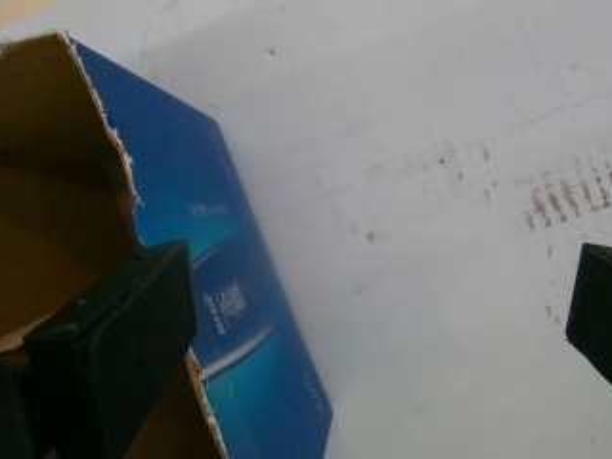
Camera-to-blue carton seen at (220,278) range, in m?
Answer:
Roughly 0.217 metres.
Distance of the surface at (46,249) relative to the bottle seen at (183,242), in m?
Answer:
I can't find the bottle in this picture.
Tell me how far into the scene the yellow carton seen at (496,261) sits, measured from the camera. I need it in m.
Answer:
I don't see any yellow carton in this image.
